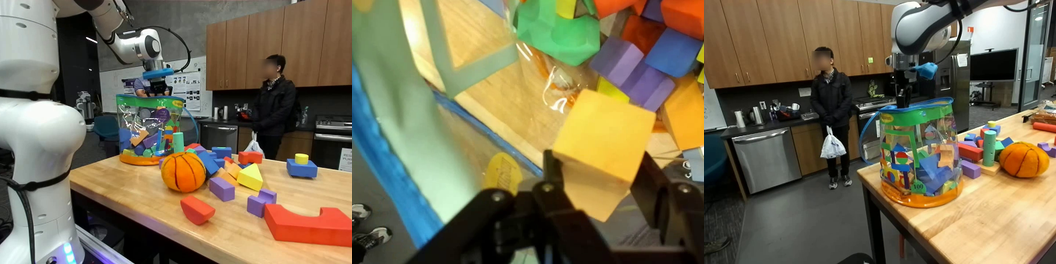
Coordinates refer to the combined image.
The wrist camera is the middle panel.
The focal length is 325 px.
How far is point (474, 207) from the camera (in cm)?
11.1
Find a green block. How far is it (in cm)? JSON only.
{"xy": [561, 35], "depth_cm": 31.9}
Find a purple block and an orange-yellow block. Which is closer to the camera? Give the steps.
Purple block: pixel (618, 59), depth: about 29.2 cm
Orange-yellow block: pixel (604, 133), depth: about 14.5 cm
Comparison: 14.5 < 29.2
Closer to the camera: orange-yellow block
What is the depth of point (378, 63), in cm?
15.1
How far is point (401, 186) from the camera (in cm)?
16.4
